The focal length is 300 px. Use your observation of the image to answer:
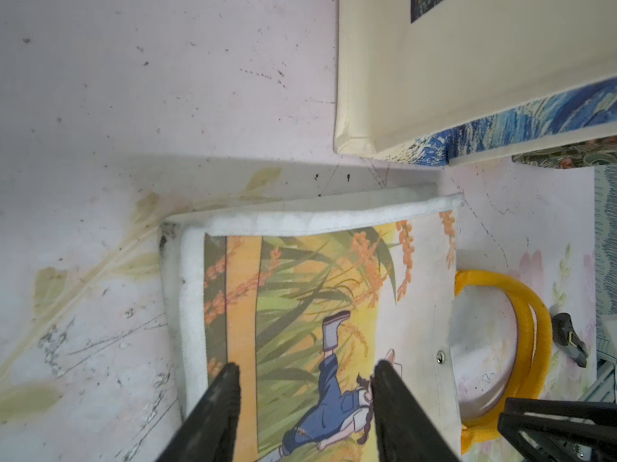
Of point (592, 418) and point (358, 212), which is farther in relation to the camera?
point (592, 418)

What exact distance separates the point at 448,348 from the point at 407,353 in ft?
0.20

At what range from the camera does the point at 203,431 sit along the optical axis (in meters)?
0.07

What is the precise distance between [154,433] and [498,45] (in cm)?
26.8

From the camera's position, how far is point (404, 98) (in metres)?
0.19

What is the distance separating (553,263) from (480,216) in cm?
20.2

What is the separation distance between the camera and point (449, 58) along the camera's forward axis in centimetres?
15.8

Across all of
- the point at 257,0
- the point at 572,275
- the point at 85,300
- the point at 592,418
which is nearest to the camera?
the point at 85,300

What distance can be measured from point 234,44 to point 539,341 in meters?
0.45

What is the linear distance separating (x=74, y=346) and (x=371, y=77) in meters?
0.24

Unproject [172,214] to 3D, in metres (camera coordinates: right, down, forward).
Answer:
(-0.081, -0.010, 0.177)

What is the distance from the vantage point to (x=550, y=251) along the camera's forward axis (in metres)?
0.44

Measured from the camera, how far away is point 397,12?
18.9 cm

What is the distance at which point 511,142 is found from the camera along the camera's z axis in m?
0.24

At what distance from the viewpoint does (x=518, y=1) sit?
0.13 meters

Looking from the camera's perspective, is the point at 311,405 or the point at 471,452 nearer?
the point at 311,405

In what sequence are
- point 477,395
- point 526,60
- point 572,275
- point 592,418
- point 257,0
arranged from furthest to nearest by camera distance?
point 572,275 > point 477,395 > point 592,418 > point 257,0 > point 526,60

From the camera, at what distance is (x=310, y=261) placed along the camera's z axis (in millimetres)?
193

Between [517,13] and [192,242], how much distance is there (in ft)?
0.59

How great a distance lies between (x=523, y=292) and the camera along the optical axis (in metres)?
0.35

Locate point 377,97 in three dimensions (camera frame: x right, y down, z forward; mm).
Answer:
(50, -92, 211)

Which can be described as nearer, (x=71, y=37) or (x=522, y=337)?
(x=71, y=37)

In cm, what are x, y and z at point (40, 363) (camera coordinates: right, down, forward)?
(-13.3, 6.1, 15.1)
